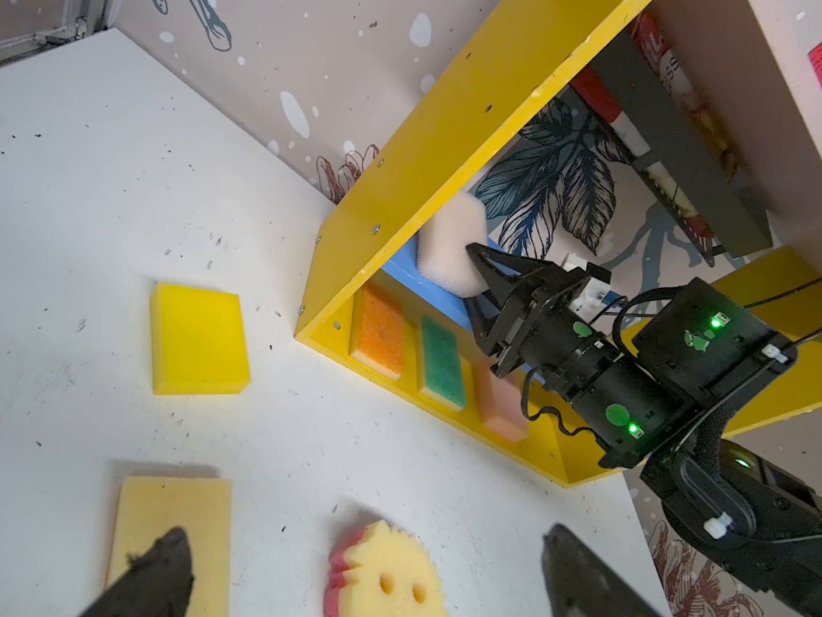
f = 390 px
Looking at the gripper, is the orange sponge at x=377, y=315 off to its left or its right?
Right for the orange sponge at x=377, y=315.
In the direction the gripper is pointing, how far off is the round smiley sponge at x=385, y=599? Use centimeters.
Looks like 11.7cm.
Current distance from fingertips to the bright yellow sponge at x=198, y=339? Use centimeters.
27.0cm, roughly.
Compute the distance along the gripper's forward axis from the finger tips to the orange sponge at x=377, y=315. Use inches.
14.8in from the fingertips.
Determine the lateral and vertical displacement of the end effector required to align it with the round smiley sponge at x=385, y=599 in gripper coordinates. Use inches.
In the tool frame, pointing the fingers straight at the round smiley sponge at x=385, y=599 calls for a shift of 0.7in right and 9.0in down.
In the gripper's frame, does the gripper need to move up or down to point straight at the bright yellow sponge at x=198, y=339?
For pointing at the bright yellow sponge at x=198, y=339, the required vertical shift in the tool frame is down.
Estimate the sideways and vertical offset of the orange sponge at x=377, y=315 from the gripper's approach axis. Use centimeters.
Aligning the claw with the orange sponge at x=377, y=315 in the tool frame takes 2.0cm right and 12.8cm down.
